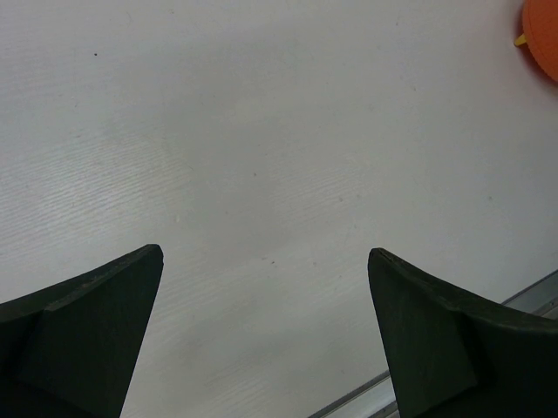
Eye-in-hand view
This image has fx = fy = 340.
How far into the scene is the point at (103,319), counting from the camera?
About 101 mm from the camera.
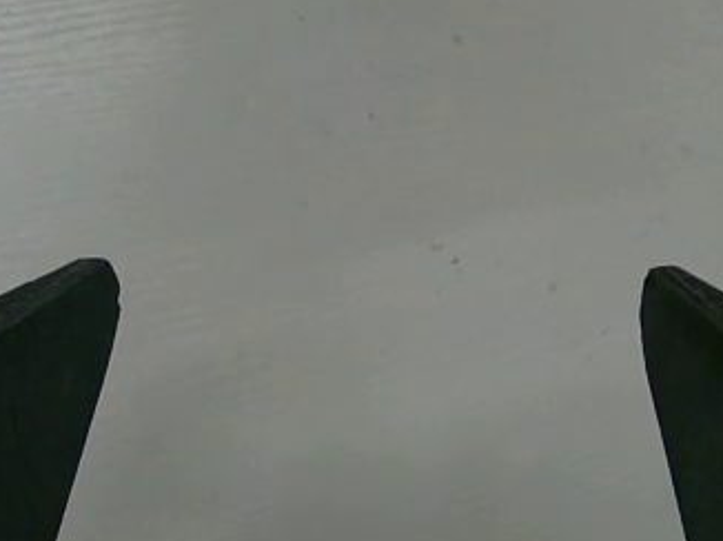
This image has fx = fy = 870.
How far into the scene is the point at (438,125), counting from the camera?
About 278 mm from the camera.
